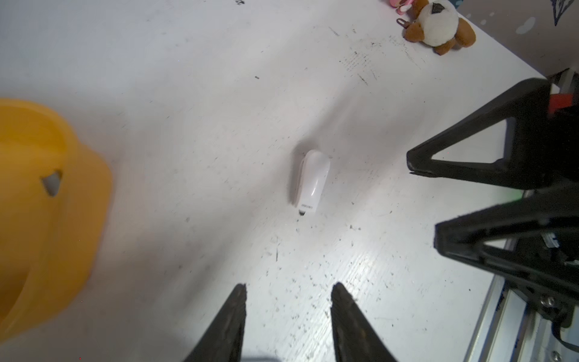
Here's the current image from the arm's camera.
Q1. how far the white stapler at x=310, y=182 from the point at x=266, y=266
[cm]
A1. 9.0 centimetres.

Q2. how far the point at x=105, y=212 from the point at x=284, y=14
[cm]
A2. 32.4 centimetres.

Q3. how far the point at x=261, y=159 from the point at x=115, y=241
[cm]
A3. 15.7 centimetres.

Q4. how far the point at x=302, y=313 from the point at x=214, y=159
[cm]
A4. 17.3 centimetres.

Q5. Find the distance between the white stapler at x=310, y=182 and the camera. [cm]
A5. 21.0 centimetres.

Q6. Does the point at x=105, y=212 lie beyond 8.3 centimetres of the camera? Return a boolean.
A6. True

